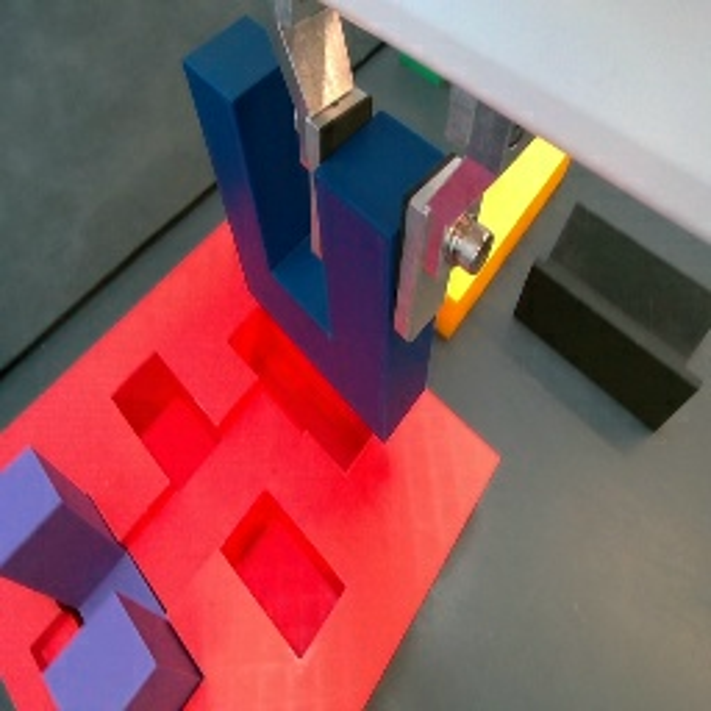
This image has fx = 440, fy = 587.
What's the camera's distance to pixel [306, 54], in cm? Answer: About 12.0 cm.
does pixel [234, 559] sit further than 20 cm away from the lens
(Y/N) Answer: Y.
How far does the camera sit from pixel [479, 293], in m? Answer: About 0.358 m.
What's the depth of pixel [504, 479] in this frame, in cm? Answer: About 30.0 cm.
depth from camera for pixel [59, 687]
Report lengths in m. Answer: About 0.156 m.
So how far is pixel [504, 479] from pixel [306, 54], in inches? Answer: About 9.9 in.
